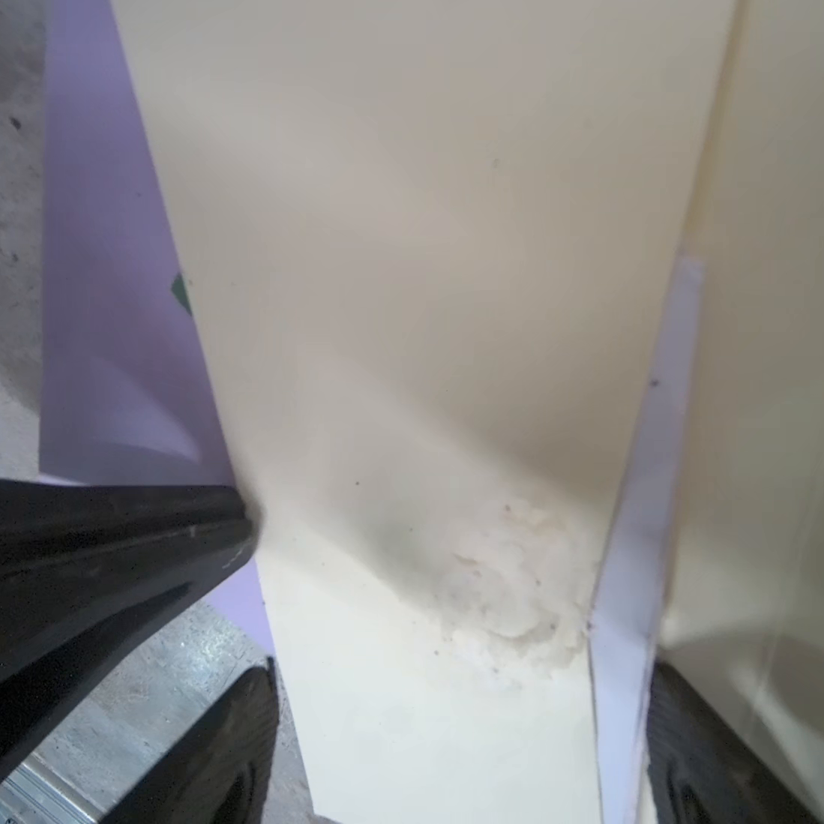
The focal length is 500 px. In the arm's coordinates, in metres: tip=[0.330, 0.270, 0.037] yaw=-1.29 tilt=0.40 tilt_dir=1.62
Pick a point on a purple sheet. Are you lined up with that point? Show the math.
Purple sheet: pixel (126, 403)
Where the gripper would land: (464, 651)
Gap right in the picture: about -0.090 m
Gap up in the picture: about 0.037 m
Picture right, in the arm's axes = (cos(yaw), sin(yaw)) = (cos(-1.29), sin(-1.29)) = (0.277, -0.961)
Picture up, in the arm's axes = (-sin(yaw), cos(yaw)) = (0.961, 0.277)
Move = gap right * picture right + gap up * picture up = -0.090 * (0.277, -0.961) + 0.037 * (0.961, 0.277) = (0.011, 0.097) m
Target = tip + move = (0.330, 0.270) + (0.011, 0.097) = (0.341, 0.367) m
Length of the move = sqrt(0.011^2 + 0.097^2) = 0.098 m
Lined up (within 0.02 m)? 0.098 >= 0.02, so no
